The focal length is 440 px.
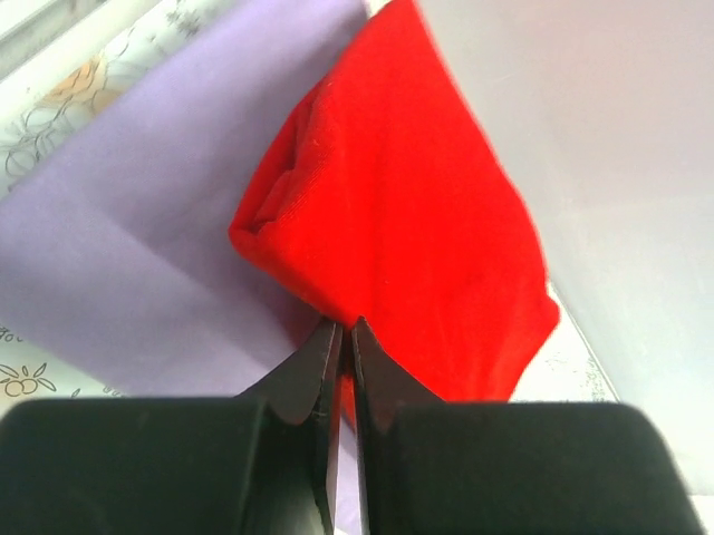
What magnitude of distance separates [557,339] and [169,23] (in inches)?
16.72

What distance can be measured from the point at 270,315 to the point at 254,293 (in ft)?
0.040

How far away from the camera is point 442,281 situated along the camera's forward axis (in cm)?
23.5

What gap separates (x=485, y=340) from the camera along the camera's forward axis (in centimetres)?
25.7

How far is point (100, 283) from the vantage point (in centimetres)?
14.7

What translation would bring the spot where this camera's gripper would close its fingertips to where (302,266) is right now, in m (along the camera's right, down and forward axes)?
(-0.013, -0.019, -0.007)

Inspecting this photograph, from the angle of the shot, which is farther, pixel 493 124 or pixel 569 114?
pixel 493 124

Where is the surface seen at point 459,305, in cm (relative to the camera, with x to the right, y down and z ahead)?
(6.1, 1.9, 24.3)

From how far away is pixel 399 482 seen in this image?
0.034 metres

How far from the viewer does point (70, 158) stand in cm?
13.7

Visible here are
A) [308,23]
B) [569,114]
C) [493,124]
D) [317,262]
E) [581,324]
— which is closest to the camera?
[317,262]

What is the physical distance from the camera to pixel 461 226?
0.246 meters

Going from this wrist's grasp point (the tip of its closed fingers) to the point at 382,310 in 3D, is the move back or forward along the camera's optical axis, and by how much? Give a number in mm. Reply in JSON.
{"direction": "forward", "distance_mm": 49}

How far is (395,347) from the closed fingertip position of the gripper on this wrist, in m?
0.060

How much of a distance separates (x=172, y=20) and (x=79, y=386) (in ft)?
0.499

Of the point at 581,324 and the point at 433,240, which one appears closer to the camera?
the point at 433,240

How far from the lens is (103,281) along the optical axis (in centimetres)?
14.7

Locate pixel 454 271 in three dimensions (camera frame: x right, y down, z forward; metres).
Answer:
(0.059, 0.000, 0.242)

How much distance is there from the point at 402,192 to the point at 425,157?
0.028 m

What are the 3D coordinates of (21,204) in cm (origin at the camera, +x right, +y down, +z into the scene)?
(-9.8, -2.0, 12.9)

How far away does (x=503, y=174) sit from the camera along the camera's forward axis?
274 mm

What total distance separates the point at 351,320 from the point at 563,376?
0.396 meters

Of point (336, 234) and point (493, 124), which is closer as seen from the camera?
point (336, 234)

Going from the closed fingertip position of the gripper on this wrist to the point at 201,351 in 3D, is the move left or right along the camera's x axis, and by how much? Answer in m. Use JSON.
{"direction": "left", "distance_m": 0.056}

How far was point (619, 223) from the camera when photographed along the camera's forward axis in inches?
14.83

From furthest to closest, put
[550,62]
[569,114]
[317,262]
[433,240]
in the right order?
[569,114] → [550,62] → [433,240] → [317,262]

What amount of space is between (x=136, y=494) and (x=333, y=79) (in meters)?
0.188
